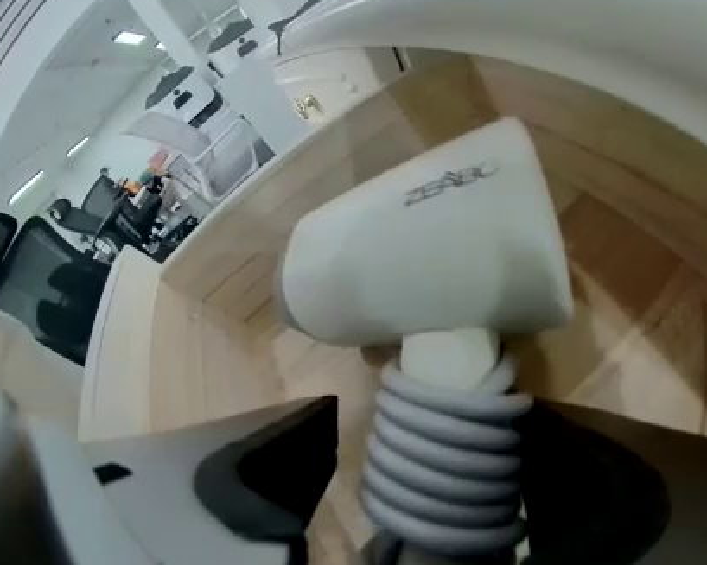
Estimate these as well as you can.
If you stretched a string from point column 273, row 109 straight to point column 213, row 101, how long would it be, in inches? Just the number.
57.5
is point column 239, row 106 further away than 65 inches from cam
no
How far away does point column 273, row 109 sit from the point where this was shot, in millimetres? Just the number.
1011
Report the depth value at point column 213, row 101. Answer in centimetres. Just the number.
190.0
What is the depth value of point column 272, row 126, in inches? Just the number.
41.9
